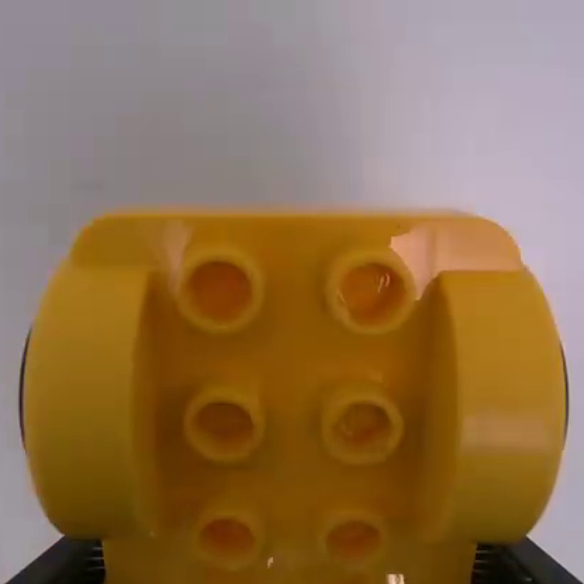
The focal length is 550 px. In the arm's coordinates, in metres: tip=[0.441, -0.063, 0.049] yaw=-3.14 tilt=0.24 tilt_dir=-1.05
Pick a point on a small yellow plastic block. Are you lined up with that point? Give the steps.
Small yellow plastic block: pixel (290, 408)
Spot straight below the gripper: (287, 542)
Gap right in the picture ≈ 0.003 m
Gap up in the picture ≈ 0.032 m
Picture right, in the arm's axes = (cos(yaw), sin(yaw)) = (cos(-3.14), sin(-3.14)) = (-1.000, -0.002)
Picture up, in the arm's axes = (-sin(yaw), cos(yaw)) = (0.002, -1.000)
Move = gap right · picture right + gap up · picture up = 0.003 · (-1.000, -0.002) + 0.032 · (0.002, -1.000) = (-0.003, -0.032) m
Target = tip + move = (0.441, -0.063) + (-0.003, -0.032) = (0.438, -0.095) m
Length of the move = √((-0.003)² + (-0.032)²) = 0.032 m
Lined up (within 0.02 m)? 0.032 ≥ 0.02, so no
